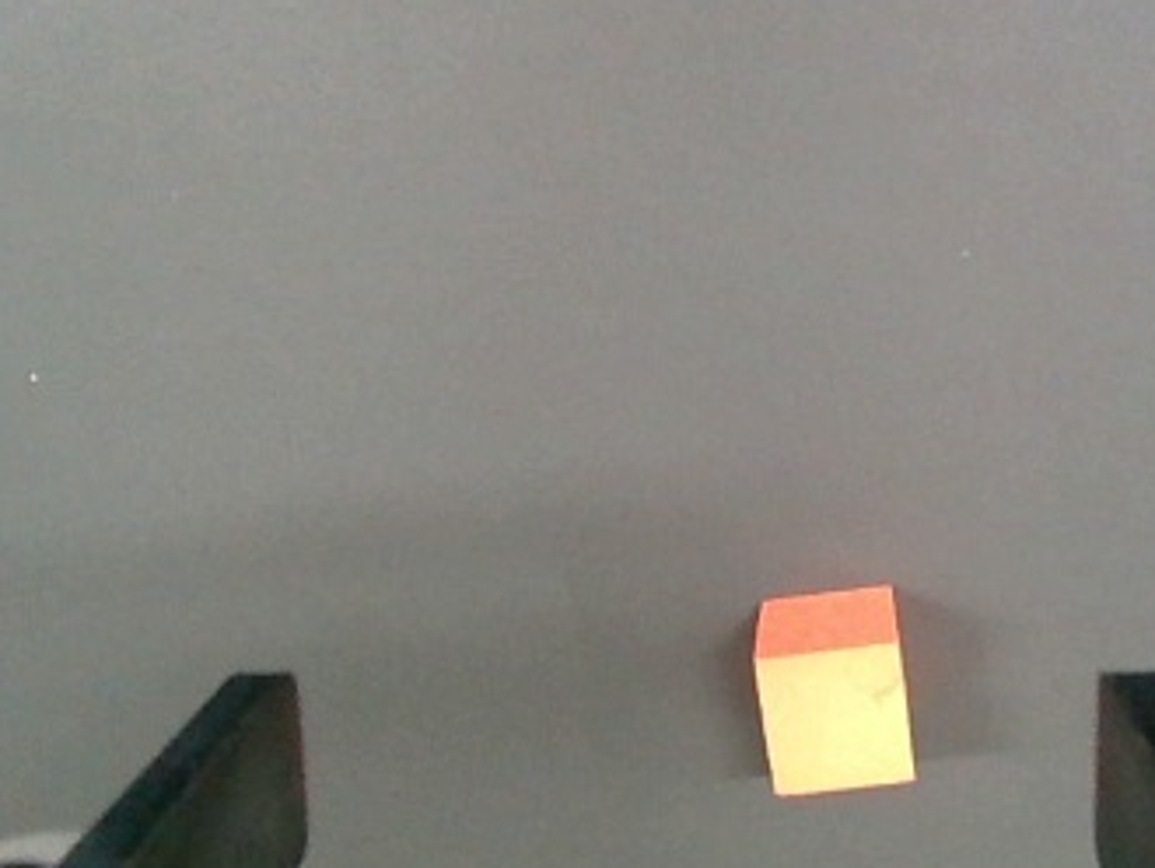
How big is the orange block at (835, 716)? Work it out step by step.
Physical size: about 8.0 cm
Endpoints: (820, 596), (844, 787)
Size in pixels = sqrt((844 - 820)^2 + (787 - 596)^2) = 193 px
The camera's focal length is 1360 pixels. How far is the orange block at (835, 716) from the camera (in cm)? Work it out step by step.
Depth = focal length * physical size / size in pixels = 1360 * 8.0 / 193 = 56.4 cm
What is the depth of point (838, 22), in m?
0.58
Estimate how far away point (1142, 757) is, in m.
0.13
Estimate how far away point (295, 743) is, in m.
0.17
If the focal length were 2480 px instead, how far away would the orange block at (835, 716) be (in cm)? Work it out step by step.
Depth = focal length * physical size / size in pixels = 2480 * 8.0 / 193 = 102.8 cm
